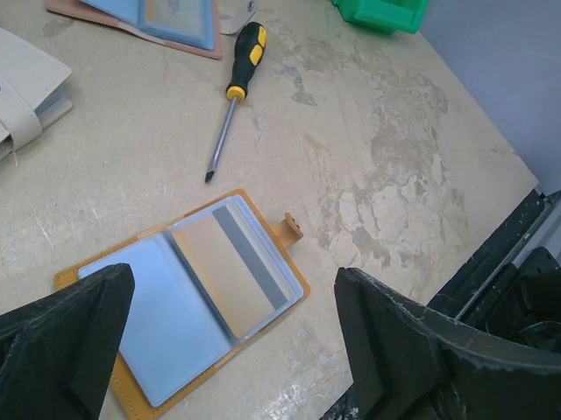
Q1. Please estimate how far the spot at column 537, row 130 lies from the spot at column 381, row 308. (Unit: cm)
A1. Approx. 66.8 centimeters.

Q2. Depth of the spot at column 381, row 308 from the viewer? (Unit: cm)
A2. Approx. 10.2 centimeters.

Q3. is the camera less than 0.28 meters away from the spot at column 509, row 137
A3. No.

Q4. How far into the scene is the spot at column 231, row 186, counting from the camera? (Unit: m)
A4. Approx. 0.317 meters.

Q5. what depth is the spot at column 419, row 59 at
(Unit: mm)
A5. Approx. 604 millimeters.

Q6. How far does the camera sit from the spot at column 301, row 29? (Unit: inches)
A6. Approx. 18.8 inches.

